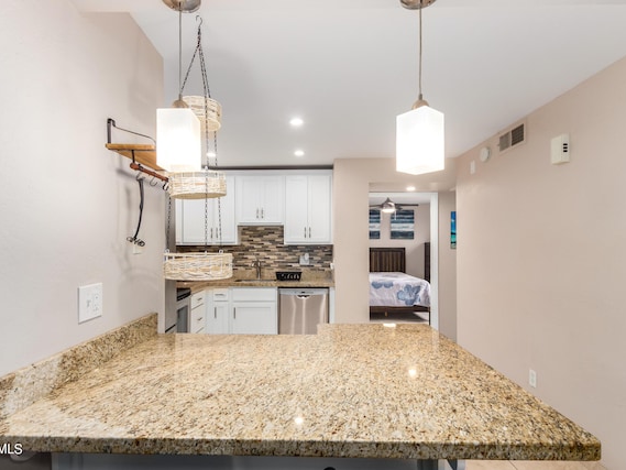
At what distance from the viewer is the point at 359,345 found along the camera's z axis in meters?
1.38

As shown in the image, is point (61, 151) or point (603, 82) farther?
point (603, 82)

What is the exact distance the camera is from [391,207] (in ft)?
23.0

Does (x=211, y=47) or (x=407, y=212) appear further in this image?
(x=407, y=212)

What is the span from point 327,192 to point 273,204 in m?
0.74

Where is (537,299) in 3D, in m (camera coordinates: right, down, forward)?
(1.68, 0.49, 2.56)

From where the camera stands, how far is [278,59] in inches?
71.4

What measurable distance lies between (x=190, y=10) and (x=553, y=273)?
2684 millimetres

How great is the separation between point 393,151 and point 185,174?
9.47 ft

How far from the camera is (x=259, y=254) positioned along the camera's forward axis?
15.3 ft

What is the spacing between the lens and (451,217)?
16.2 feet

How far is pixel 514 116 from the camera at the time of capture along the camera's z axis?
108 inches

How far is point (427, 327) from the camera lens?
1.68 m

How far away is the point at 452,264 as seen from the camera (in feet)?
16.1

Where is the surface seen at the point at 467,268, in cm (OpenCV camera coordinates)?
(170, 37, 372)

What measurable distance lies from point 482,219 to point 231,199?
2.99 meters

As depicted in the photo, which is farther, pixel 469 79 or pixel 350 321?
pixel 350 321

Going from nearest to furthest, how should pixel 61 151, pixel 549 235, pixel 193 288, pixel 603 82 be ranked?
pixel 61 151 → pixel 603 82 → pixel 549 235 → pixel 193 288

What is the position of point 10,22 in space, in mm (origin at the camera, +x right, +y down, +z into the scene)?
(-789, -553, 817)

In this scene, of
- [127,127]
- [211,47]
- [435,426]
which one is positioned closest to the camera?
[435,426]

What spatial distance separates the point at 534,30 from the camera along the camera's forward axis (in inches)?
63.0

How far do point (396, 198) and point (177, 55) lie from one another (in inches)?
253

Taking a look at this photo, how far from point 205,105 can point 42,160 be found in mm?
630
